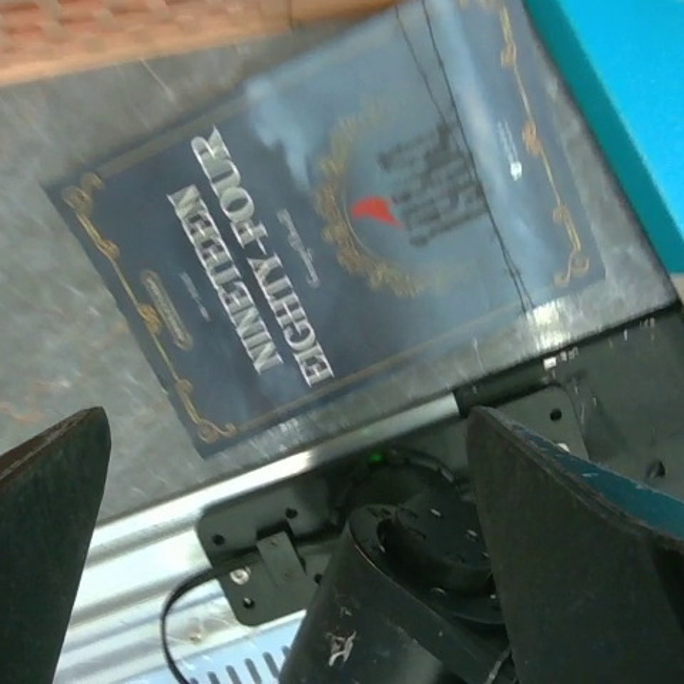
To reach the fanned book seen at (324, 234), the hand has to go right.
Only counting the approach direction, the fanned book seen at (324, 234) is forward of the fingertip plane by 0.131 meters.
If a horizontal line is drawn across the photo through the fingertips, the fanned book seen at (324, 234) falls above it.
